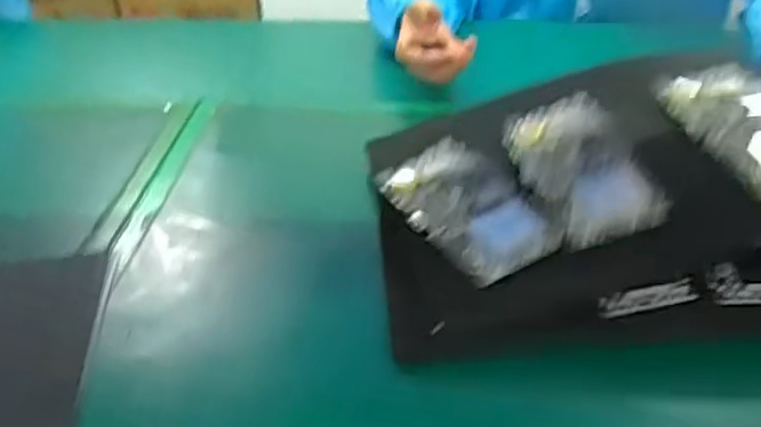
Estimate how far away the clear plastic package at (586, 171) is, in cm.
56.6
